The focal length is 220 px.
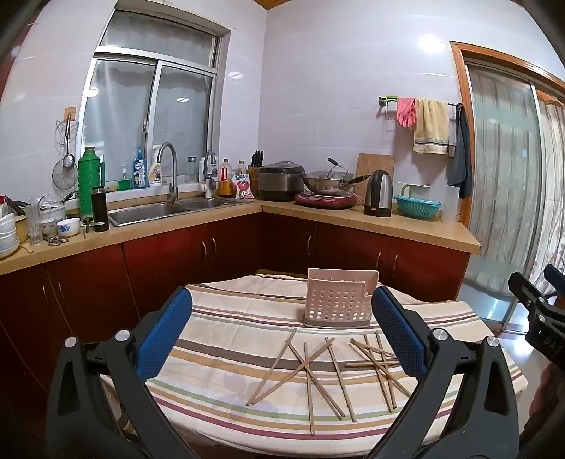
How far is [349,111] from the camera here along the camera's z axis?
1344 millimetres

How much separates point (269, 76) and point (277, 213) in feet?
4.71

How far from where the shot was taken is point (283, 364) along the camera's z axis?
396 mm

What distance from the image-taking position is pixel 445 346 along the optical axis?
57 mm

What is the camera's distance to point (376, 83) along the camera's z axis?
1169 mm

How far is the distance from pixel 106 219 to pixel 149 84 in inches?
45.75

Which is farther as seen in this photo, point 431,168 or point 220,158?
point 220,158

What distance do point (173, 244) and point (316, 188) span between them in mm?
817

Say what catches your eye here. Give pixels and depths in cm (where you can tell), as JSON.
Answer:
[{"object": "sink", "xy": [148, 211]}, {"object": "striped tablecloth", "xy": [226, 317], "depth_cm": 53.8}, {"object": "L-shaped kitchen counter", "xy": [388, 222], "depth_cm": 90.4}, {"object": "pale pink perforated utensil holder", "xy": [337, 300], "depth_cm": 49.0}]

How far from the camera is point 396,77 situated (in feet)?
3.52

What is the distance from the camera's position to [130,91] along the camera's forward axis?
101.2 centimetres

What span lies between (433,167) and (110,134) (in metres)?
2.11

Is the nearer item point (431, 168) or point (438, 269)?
point (438, 269)

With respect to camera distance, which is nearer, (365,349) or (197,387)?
(197,387)

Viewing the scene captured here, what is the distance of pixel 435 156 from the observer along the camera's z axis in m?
1.07

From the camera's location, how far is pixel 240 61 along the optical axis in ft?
4.88

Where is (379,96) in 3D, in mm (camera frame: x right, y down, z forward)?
(668, -904, 1186)

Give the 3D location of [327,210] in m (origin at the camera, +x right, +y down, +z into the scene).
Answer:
(0.233, -0.091, 1.107)
